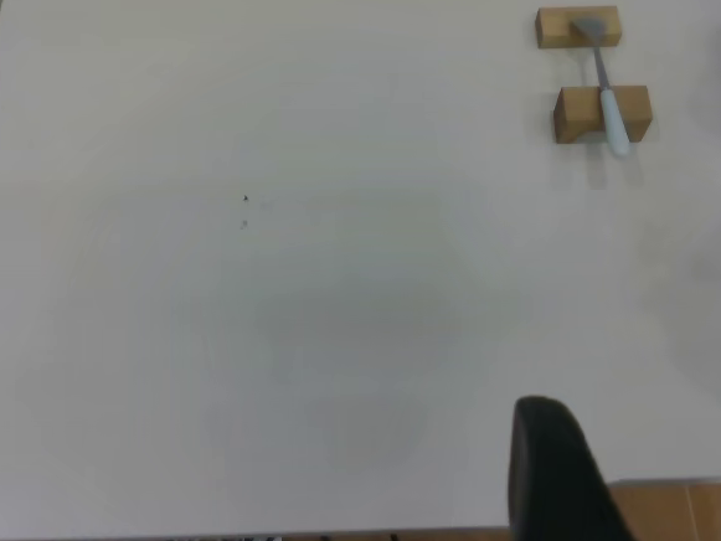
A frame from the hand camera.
Prompt: Point column 63, row 206 is how far from the camera? A rough figure will do. Use a full sentence.
Response: Point column 63, row 206 lies at roughly 556 mm from the camera.

Prompt: In terms of distance from the camera, does point column 92, row 482 exceed point column 57, row 215? Return a boolean.
Response: false

Prompt: What depth would a depth sensor at the camera report for point column 173, row 245? A rough figure will do. Use a full sentence.
Response: Point column 173, row 245 appears at a camera distance of 539 mm.

